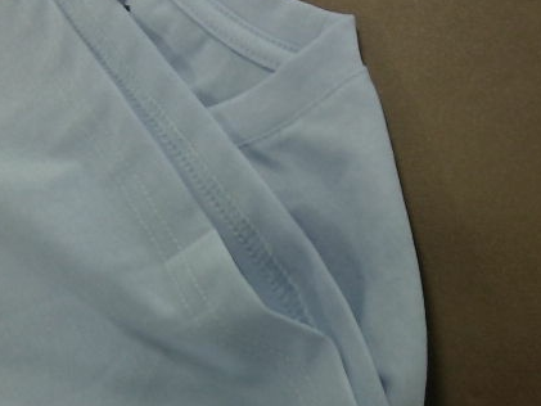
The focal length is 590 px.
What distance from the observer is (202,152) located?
20.2 centimetres

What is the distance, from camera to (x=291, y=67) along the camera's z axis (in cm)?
19.7

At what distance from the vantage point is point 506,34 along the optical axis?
173 millimetres

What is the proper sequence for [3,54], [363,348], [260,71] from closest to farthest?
[363,348], [260,71], [3,54]

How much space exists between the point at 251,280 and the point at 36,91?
0.12 metres

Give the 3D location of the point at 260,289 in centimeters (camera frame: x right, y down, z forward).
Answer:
(-0.3, 2.7, 18.5)

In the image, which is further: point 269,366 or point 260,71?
point 260,71

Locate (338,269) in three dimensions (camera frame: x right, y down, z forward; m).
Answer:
(0.021, 0.020, 0.177)

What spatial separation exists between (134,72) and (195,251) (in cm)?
7.1

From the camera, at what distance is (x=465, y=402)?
0.516 feet

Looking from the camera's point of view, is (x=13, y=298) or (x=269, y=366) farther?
(x=13, y=298)

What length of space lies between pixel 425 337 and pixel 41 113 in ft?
0.54

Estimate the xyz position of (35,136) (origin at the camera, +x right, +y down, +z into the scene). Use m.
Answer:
(-0.088, -0.025, 0.230)

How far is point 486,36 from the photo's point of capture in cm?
17.5

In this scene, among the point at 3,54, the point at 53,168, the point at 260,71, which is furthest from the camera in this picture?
the point at 3,54

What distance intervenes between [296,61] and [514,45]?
67 mm

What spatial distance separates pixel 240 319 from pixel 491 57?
109 millimetres

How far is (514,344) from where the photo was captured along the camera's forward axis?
6.12 inches

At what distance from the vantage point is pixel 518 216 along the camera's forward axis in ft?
0.53

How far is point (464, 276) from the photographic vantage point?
164 mm

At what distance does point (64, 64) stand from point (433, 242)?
15.4 cm

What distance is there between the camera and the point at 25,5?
0.25m

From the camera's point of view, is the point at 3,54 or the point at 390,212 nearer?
the point at 390,212
